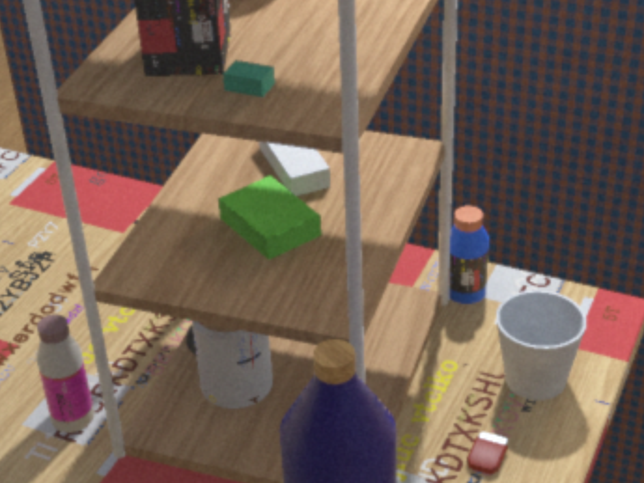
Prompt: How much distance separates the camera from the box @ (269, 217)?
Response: around 1.15 m

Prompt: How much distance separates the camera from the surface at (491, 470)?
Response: around 1.20 m

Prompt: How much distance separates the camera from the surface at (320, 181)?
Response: around 1.22 m

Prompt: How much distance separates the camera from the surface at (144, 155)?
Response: around 2.01 m

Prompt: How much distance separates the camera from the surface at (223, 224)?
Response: around 1.19 m

